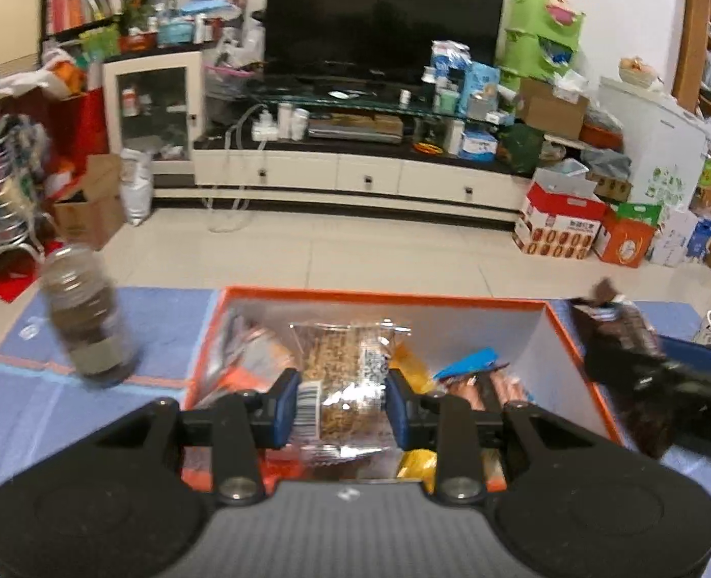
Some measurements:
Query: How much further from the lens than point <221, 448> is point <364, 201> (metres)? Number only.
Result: 1.38
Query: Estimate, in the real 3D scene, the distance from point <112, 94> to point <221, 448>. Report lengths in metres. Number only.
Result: 1.76
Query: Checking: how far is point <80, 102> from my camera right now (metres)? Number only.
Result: 1.12
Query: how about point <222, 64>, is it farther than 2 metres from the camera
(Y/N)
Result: N.
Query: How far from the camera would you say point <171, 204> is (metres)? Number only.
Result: 1.46
